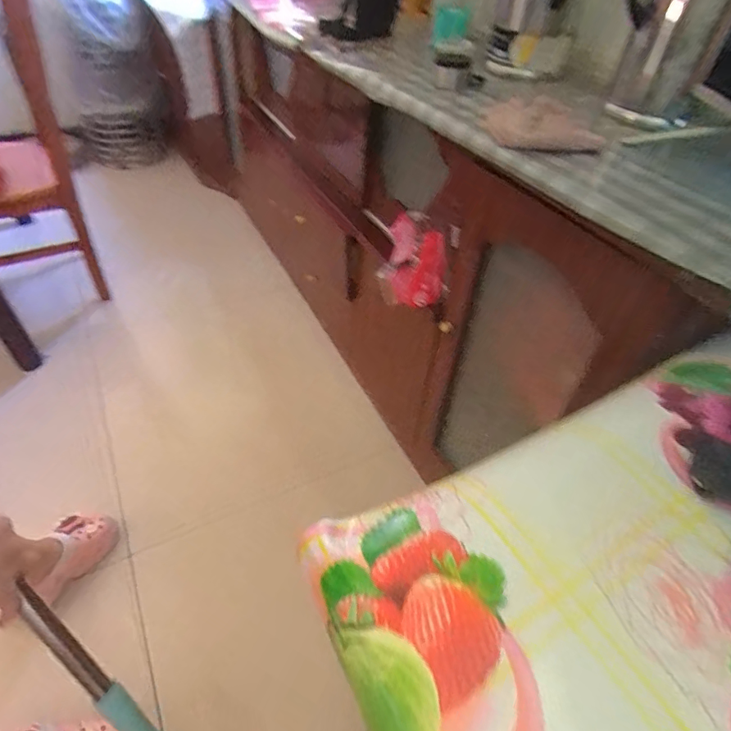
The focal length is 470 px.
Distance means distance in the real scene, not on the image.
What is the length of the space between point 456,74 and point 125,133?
5.659 feet

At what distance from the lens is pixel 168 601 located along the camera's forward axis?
1125mm

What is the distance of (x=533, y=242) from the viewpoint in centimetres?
64.1

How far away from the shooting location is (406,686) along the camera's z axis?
9.77 inches

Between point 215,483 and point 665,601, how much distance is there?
1.301 m

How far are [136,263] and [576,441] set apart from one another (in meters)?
2.165

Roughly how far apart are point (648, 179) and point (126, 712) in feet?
2.799

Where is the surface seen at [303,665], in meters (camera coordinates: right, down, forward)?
(-0.146, 0.709, 1.105)

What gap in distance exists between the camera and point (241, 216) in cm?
201.5

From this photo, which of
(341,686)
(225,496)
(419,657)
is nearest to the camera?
(419,657)

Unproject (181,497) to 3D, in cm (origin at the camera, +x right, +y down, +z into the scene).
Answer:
(-52.6, 37.9, 134.0)

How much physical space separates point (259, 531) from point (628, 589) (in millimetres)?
1159

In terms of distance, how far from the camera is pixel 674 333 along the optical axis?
0.499 meters

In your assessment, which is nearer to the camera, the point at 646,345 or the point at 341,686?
the point at 646,345

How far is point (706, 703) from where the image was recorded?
0.817 ft

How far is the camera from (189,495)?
135.2 cm

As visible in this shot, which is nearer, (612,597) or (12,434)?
(612,597)

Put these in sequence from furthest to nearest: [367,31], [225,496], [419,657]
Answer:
[225,496] → [367,31] → [419,657]

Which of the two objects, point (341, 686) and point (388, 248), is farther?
point (341, 686)

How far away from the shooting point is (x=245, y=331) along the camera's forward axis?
1982 mm

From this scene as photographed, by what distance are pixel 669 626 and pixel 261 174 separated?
153.1 centimetres

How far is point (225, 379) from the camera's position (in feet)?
6.407

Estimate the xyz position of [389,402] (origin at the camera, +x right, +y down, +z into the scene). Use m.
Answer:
(0.067, 0.104, 1.302)
